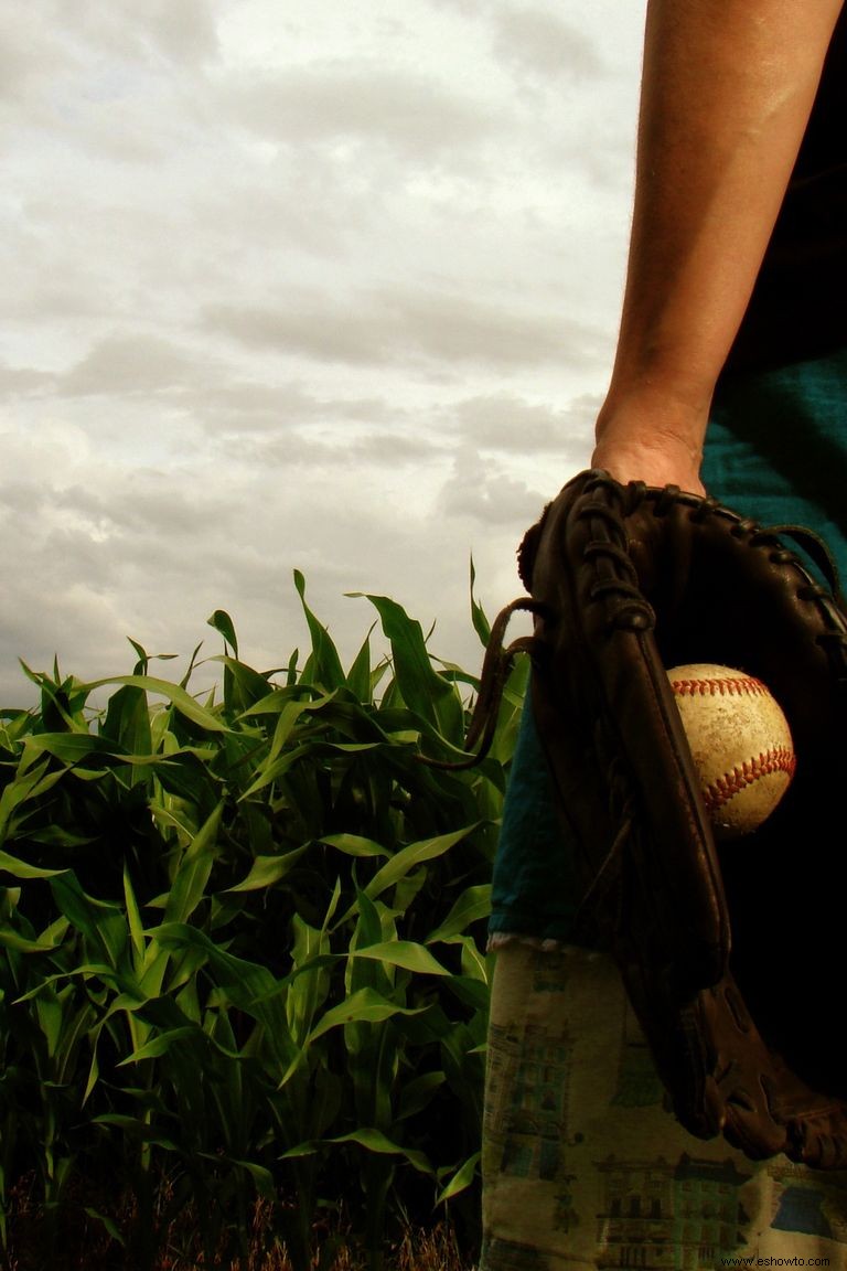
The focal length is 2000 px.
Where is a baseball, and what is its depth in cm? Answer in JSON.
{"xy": [735, 744], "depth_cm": 84.5}
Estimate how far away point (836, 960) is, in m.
0.913
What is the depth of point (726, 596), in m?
0.893
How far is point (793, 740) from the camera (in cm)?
89.0
